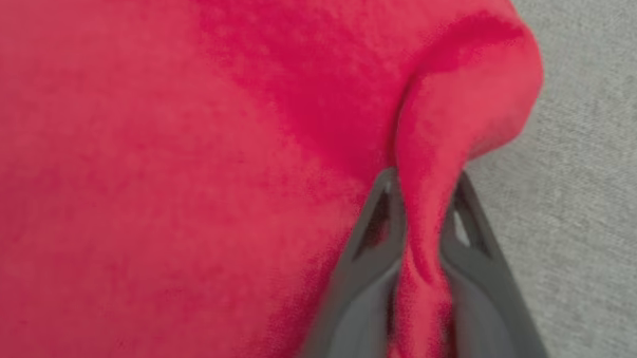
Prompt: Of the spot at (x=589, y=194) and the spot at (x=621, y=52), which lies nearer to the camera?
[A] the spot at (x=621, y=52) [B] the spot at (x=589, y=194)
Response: [B] the spot at (x=589, y=194)

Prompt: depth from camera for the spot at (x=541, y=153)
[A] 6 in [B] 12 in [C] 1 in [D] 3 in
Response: [A] 6 in

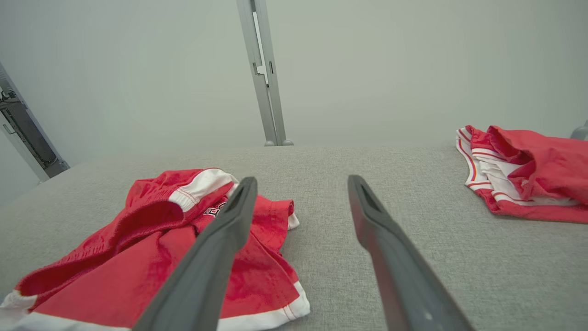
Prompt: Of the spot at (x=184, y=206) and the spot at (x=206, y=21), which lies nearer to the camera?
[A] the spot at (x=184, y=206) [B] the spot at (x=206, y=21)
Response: [A] the spot at (x=184, y=206)

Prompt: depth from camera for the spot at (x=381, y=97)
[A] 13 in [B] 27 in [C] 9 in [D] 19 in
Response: [B] 27 in

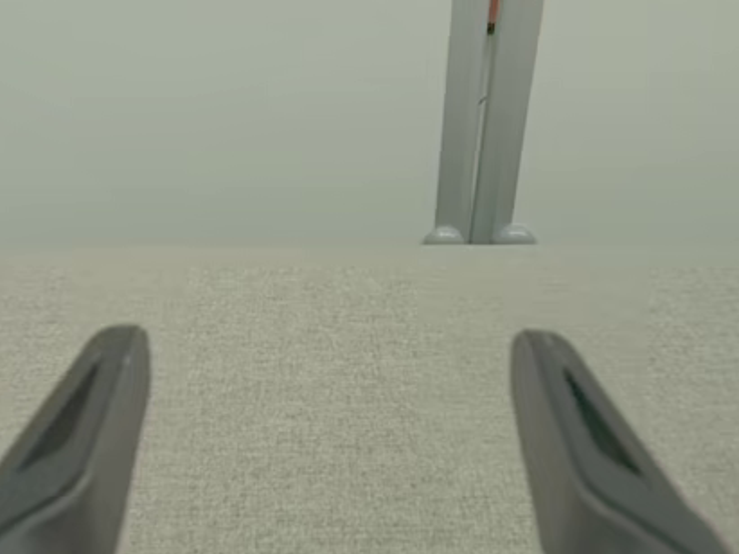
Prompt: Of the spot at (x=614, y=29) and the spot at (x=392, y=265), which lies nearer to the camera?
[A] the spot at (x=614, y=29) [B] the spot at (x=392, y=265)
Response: [B] the spot at (x=392, y=265)

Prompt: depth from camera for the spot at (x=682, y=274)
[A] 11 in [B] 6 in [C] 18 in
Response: [C] 18 in

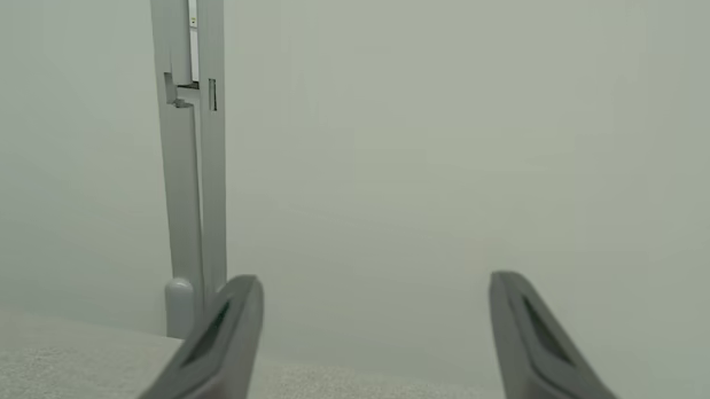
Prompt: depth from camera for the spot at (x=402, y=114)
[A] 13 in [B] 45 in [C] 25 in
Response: [C] 25 in

